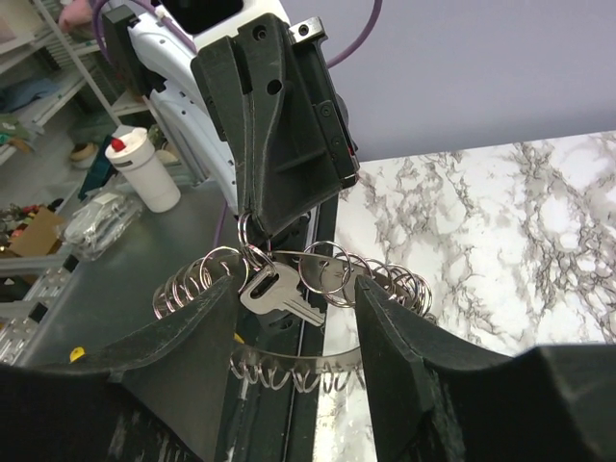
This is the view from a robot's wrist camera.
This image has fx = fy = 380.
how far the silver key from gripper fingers around 0.013 metres
